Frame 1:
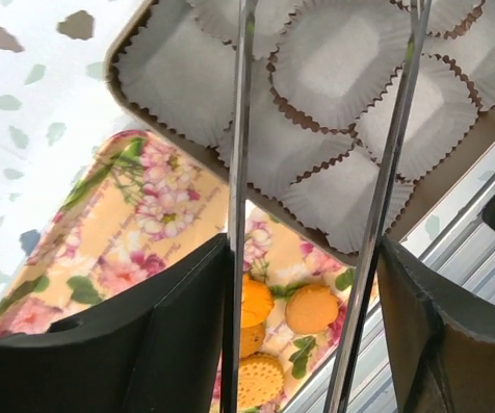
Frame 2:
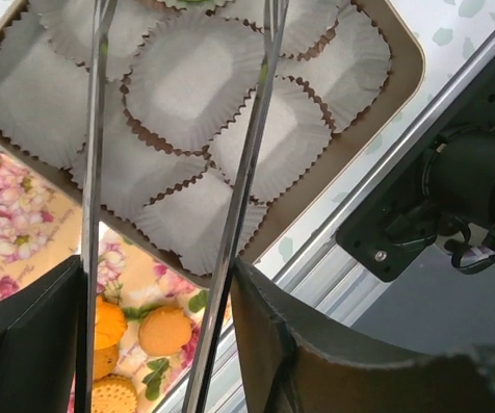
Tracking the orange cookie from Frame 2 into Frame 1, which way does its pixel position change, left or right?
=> right
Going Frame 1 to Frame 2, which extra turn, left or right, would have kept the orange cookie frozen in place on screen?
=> left
